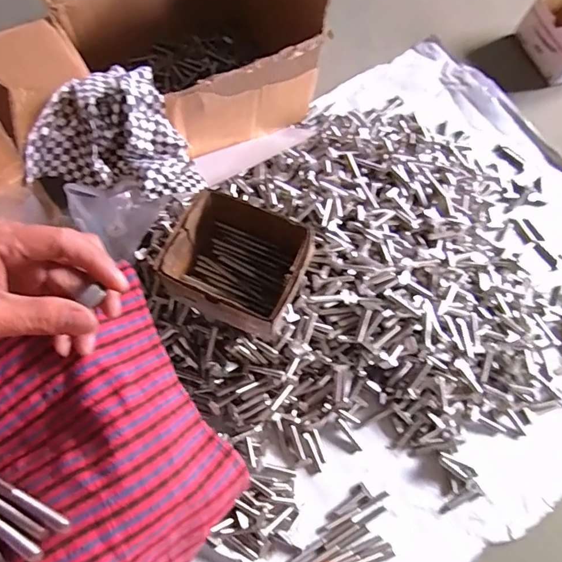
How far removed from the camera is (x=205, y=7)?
746mm

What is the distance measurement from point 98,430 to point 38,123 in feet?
1.37

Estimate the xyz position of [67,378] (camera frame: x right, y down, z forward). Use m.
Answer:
(-0.135, 0.061, 0.267)

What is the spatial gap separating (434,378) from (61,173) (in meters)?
0.57

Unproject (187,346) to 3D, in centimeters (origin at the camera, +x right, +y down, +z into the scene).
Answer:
(-12.8, 8.8, 58.7)

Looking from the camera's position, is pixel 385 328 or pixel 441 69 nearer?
pixel 385 328

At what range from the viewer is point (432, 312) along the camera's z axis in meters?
0.61

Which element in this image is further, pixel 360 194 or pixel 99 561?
pixel 360 194

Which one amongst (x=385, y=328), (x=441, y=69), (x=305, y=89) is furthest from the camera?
(x=441, y=69)

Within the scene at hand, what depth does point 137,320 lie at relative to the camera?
30.7 centimetres

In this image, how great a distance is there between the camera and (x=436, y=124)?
83.2 centimetres

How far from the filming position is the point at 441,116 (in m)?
0.84

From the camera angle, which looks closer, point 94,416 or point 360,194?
point 94,416

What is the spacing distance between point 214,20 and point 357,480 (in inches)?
30.90

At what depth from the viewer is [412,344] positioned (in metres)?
0.61

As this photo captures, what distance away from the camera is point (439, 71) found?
0.88 metres

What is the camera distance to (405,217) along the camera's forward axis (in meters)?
0.67

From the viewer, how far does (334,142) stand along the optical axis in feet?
2.35

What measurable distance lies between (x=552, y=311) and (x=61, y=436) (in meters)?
0.72

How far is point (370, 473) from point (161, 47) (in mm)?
777

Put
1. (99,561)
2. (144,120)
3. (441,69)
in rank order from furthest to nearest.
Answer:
(441,69), (144,120), (99,561)

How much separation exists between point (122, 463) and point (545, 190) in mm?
822

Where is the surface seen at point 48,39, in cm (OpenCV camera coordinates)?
(-33.9, -35.1, 60.6)
